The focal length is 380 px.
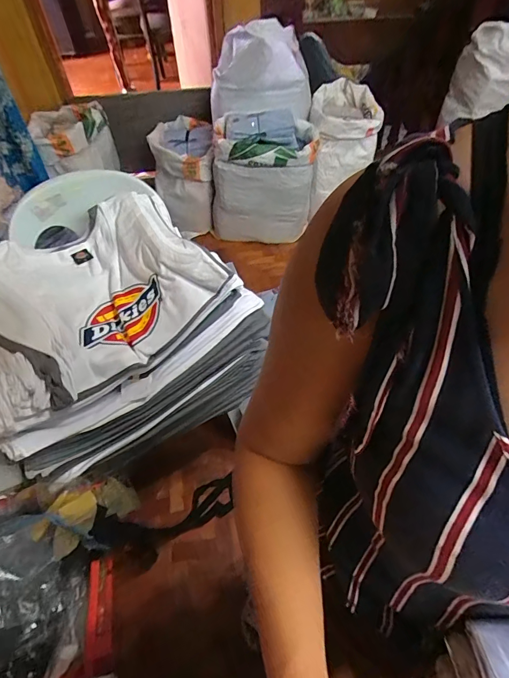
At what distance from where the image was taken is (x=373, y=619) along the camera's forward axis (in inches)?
14.12

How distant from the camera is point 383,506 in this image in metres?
0.210

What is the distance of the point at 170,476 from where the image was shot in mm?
1255

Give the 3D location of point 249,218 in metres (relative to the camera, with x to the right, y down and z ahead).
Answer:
(-0.021, -0.547, 1.717)

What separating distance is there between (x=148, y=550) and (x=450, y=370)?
3.791 feet

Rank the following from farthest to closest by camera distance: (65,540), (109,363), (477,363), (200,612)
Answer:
(200,612) > (109,363) > (65,540) > (477,363)

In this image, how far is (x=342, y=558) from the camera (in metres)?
0.375

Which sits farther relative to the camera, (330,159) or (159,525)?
(330,159)

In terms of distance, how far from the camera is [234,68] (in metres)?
1.487

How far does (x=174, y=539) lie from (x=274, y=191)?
1374 mm

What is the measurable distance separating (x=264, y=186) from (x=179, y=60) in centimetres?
108.5

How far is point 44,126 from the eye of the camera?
173.9 centimetres

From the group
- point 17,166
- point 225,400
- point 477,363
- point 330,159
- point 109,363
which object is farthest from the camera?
point 330,159

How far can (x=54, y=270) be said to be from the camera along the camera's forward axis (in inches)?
31.02

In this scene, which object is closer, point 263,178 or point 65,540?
point 65,540

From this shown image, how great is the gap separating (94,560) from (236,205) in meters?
1.452

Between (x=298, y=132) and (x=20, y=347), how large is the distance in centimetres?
149.5

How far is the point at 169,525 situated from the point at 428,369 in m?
1.157

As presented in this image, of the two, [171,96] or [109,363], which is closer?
[109,363]

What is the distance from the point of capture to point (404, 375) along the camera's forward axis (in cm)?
17.4

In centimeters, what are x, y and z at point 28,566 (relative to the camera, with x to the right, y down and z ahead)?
(-35.5, 35.8, 59.3)

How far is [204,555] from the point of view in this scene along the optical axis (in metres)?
1.120

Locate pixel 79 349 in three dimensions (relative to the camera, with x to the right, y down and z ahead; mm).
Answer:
(-323, 20, 694)
